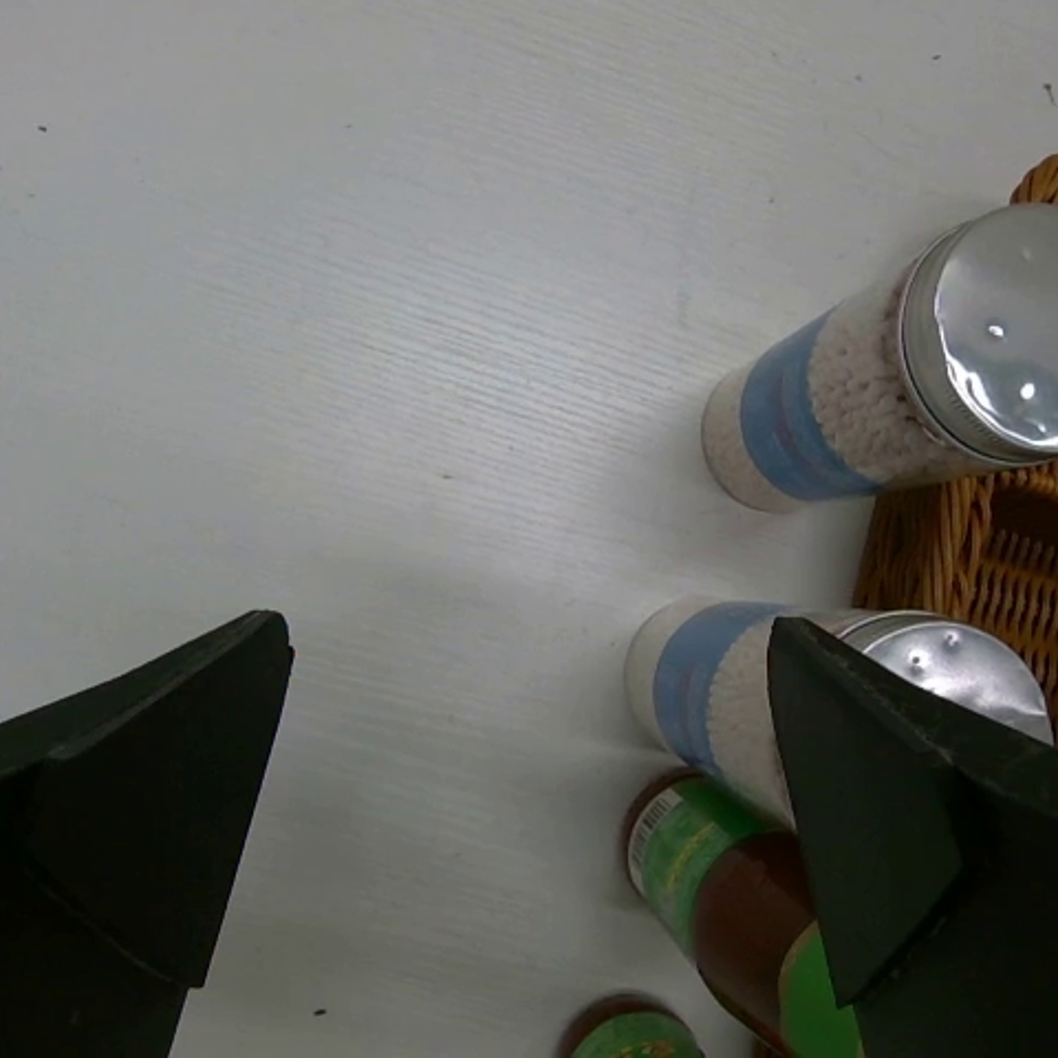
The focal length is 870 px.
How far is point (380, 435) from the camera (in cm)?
30.9
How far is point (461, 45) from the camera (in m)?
0.323
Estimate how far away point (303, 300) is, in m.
0.307
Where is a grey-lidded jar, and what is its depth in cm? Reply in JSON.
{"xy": [999, 353], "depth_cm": 18.7}
